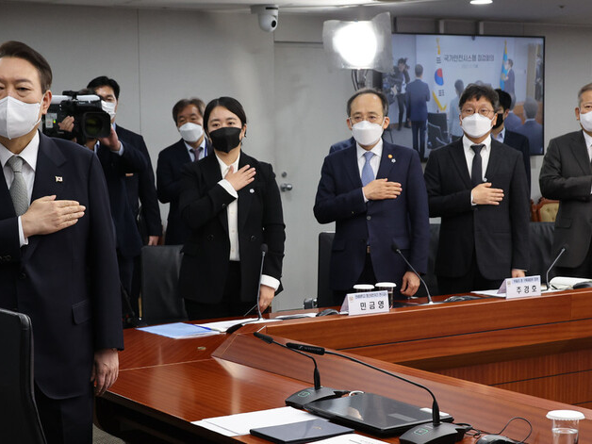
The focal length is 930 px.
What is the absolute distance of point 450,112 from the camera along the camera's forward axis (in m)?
7.84

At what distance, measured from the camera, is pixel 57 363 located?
7.12 ft

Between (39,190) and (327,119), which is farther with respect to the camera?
(327,119)

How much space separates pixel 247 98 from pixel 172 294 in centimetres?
324

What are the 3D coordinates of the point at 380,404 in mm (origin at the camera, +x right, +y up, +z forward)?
(188, -407, 2072)

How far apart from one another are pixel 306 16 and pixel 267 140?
3.51ft

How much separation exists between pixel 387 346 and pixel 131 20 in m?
3.95

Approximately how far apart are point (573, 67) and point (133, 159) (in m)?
5.15

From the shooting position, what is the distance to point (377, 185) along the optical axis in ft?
13.0

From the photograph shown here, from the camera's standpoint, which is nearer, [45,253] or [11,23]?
[45,253]

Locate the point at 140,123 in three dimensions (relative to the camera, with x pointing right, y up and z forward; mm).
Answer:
(-1077, 688, 6447)

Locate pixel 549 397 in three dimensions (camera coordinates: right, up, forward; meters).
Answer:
(1.00, -0.69, 3.67)

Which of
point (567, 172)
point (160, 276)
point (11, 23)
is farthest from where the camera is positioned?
point (11, 23)

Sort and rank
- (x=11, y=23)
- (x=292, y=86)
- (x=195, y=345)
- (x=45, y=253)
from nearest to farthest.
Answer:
1. (x=45, y=253)
2. (x=195, y=345)
3. (x=11, y=23)
4. (x=292, y=86)

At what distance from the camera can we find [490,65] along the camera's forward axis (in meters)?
8.00

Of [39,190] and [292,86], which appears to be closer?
[39,190]

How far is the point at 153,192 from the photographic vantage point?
17.7 feet

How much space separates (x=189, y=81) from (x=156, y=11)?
0.53 metres

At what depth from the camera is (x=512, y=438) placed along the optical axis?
1.88 metres

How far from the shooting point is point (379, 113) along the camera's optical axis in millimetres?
4097

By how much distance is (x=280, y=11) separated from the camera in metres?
6.99

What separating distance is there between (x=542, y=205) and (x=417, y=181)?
4.35 metres

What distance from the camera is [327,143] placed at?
24.4 feet
